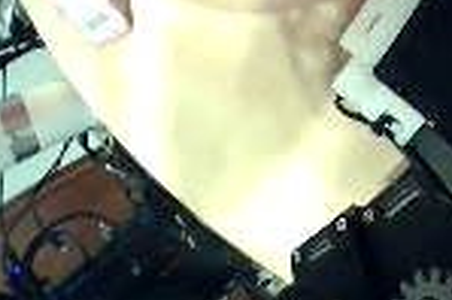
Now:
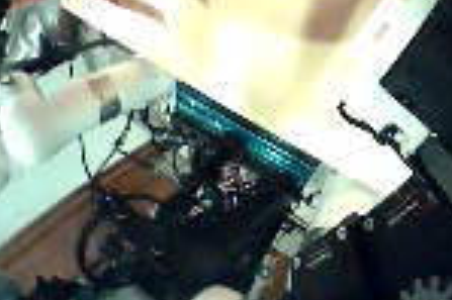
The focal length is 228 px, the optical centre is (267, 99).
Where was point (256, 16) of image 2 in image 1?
[180, 65]
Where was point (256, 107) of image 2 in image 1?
[188, 194]
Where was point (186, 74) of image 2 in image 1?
[106, 118]
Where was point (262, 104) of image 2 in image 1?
[196, 194]
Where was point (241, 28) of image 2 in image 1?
[159, 79]
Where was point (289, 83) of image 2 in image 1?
[234, 184]
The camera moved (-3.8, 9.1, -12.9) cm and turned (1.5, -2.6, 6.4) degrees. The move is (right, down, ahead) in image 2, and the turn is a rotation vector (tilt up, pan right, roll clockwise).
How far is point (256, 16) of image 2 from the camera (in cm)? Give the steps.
In image 1: (180, 65)
Lens distortion: small
Without the rotation = (180, 65) rotated by (-1.5, 2.6, -6.4) degrees = (189, 81)
Disparity in x = 189 - 256 = -67 px
Pixels from centre = 189 - 267 = -78 px
Depth = (focal length * move right - pixels from centre * move ahead) / disparity = (228 * (-3.8) - (-78) * (-12.9)) / (-67) = (-866.4 - 1006.2) / (-67) = -1872.6 / (-67) = 27.9 cm
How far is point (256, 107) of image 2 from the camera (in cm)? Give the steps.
In image 1: (188, 194)
Lens distortion: too large to triangulate
Estimated depth ≈ 33.0 cm
